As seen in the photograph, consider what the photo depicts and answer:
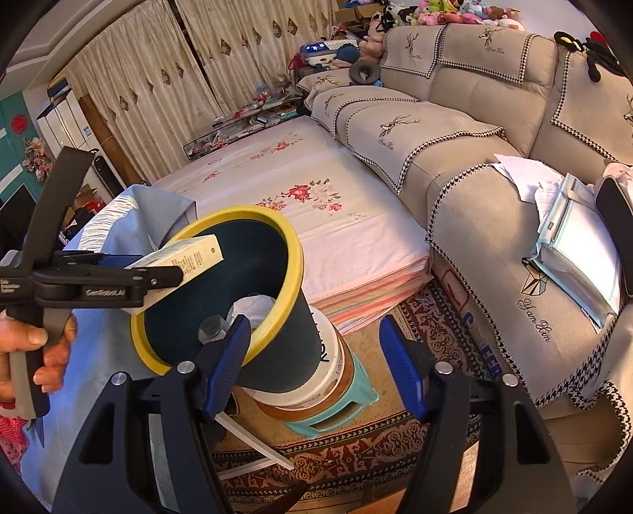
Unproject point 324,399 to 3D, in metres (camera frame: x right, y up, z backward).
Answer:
(0.020, -0.278, -0.423)

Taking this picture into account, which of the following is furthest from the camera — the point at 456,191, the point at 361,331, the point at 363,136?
the point at 363,136

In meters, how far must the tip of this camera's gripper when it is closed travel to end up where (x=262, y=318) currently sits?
0.224

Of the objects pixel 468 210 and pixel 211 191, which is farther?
pixel 211 191

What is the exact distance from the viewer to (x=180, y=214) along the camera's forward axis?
18.79 inches

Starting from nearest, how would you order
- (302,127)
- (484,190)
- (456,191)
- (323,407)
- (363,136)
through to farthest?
1. (323,407)
2. (484,190)
3. (456,191)
4. (363,136)
5. (302,127)

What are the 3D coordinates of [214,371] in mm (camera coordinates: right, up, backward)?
(-35, -39, -73)

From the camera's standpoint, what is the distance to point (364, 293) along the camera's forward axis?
0.780 meters

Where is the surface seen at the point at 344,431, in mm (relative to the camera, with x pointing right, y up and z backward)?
(97, -552, -631)

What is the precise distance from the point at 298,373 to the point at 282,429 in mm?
534

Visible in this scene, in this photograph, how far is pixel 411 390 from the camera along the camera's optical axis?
69mm

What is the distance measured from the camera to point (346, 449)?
58.9 cm

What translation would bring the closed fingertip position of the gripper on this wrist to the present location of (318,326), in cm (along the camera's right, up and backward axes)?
(0.6, -9.1, -31.8)

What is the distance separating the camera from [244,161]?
1.663 meters

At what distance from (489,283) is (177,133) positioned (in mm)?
2951

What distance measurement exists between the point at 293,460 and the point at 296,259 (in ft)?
2.481

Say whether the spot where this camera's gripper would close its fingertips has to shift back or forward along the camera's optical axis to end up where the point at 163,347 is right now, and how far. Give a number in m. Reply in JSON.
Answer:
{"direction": "forward", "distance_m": 0.117}

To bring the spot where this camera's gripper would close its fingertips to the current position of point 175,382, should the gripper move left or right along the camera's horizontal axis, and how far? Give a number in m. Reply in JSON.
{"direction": "left", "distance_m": 0.046}

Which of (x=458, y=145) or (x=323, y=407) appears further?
(x=458, y=145)

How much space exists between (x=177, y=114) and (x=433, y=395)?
2.969 meters

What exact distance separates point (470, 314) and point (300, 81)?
2.227 meters

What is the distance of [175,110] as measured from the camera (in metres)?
1.972

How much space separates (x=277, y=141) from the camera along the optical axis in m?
1.750

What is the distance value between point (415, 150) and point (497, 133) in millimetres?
449

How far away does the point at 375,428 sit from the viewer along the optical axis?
0.614 meters

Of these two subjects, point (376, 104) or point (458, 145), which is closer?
point (458, 145)

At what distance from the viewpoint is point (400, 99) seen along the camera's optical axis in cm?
115.9
